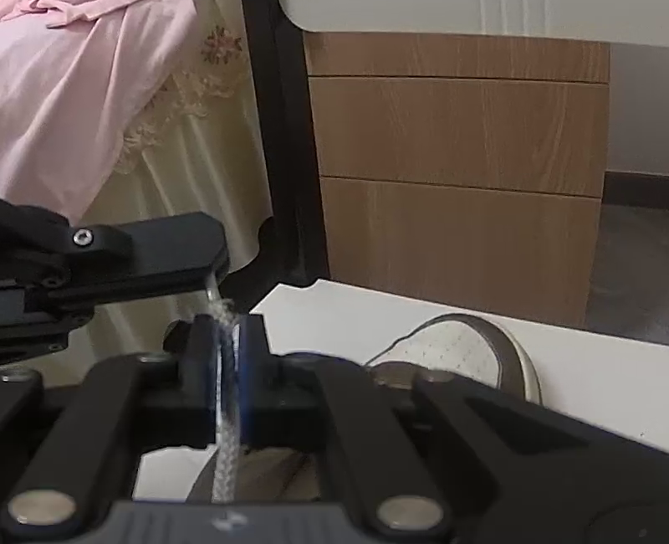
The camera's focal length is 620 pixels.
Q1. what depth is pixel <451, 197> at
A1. 787 millimeters

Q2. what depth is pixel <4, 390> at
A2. 81 millimeters

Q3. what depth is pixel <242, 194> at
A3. 899 millimeters

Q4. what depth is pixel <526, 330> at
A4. 394 millimeters

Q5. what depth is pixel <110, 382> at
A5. 90 millimeters

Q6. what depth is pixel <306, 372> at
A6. 101 millimeters

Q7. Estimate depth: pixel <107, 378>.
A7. 92 millimeters

